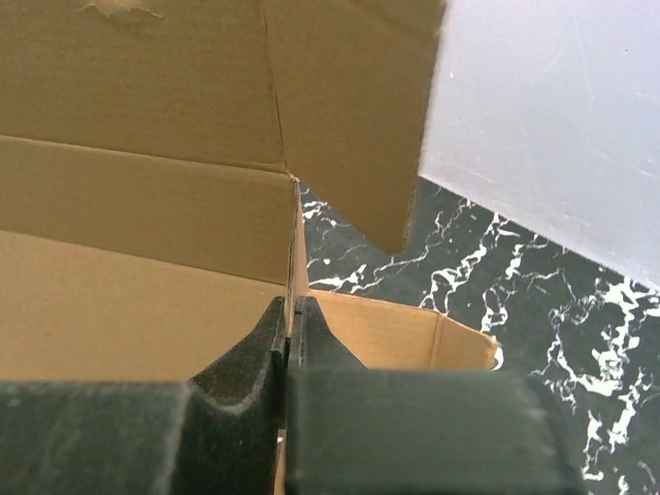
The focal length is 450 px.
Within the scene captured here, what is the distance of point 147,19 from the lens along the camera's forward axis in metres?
0.12

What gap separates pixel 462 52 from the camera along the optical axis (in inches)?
17.98

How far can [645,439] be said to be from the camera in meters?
0.32

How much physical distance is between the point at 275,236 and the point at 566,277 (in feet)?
1.19

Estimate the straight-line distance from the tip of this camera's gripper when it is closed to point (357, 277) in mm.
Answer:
259

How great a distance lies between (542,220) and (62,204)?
45.0 cm

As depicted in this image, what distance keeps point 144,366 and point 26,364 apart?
0.165 feet

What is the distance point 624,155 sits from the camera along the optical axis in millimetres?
407

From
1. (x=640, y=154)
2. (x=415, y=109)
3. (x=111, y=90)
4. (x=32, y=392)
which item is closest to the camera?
(x=32, y=392)

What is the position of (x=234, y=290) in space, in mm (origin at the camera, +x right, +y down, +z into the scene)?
(-40, 18, 187)

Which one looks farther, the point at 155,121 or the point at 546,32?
the point at 546,32

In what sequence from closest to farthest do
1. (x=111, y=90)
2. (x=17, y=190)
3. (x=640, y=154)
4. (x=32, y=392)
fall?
(x=32, y=392) < (x=111, y=90) < (x=17, y=190) < (x=640, y=154)

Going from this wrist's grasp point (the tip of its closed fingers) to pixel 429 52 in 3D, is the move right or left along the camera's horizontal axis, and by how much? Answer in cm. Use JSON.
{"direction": "right", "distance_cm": 3.3}

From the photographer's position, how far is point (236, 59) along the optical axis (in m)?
0.12

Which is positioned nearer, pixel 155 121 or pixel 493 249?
pixel 155 121

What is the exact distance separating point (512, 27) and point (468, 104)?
82 millimetres

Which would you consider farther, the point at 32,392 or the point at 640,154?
the point at 640,154

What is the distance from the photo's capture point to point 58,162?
0.533 ft

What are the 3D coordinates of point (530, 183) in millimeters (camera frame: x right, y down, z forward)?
(209, -67, 471)

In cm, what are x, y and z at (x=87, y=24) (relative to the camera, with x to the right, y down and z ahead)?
(-6.9, -6.3, 12.4)

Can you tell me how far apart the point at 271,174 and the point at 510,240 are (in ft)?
1.25

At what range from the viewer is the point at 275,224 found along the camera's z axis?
0.16m

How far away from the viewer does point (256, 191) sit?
15.4 centimetres

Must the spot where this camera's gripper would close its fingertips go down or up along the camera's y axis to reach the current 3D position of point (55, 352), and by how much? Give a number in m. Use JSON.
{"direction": "down", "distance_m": 0.024}

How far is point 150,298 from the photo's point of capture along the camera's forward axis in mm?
188

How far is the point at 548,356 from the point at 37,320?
352mm

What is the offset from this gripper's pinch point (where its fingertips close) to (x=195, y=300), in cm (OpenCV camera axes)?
(-4.4, 0.3, 3.8)
